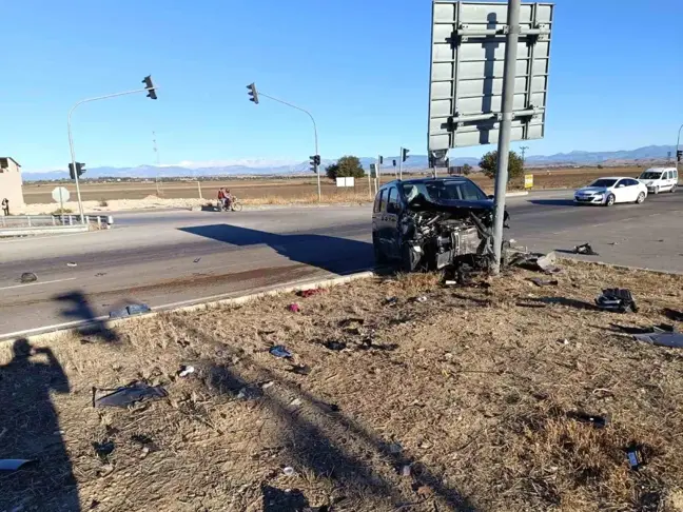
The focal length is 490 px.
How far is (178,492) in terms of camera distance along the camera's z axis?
2820 millimetres

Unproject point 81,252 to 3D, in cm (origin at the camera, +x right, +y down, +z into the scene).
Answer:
(-786, -11, 1484)

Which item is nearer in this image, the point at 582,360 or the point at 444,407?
the point at 444,407

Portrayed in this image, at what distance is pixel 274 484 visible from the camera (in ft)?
9.42

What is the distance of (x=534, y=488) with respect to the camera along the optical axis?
274cm

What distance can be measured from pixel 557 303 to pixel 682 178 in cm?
6357

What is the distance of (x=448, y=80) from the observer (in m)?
7.89

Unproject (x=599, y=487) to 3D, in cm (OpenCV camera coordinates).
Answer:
(142, 127, 270)

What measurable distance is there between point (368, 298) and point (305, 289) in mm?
1242

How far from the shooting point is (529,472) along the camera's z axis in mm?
2881

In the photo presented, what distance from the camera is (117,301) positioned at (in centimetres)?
821

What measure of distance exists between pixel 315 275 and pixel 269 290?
190cm

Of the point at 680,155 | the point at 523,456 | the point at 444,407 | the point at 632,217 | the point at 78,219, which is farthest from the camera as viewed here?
the point at 680,155

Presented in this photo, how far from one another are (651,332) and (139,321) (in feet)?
19.8

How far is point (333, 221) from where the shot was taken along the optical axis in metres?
21.6

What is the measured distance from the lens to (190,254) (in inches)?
531

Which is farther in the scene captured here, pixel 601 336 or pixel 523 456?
pixel 601 336

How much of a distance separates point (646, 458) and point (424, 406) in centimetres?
144

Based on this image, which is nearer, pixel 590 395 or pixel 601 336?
pixel 590 395

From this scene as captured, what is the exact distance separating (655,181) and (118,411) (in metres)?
38.3

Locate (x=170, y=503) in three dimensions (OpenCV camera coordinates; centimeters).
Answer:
(-95, 138, 273)

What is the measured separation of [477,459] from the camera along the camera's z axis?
3.03 meters

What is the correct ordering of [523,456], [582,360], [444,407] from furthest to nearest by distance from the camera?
1. [582,360]
2. [444,407]
3. [523,456]
